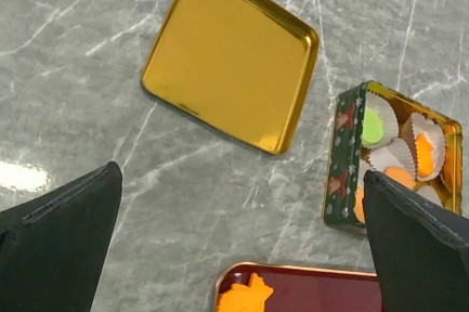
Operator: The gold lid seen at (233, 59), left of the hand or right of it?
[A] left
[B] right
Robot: A
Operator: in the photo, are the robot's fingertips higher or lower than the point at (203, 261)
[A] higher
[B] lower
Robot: A
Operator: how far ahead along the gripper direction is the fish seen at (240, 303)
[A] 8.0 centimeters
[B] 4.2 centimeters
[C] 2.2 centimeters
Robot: B
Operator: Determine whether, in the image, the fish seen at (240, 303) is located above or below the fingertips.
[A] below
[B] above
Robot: A
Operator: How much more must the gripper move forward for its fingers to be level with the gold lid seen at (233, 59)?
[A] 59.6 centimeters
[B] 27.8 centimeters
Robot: B
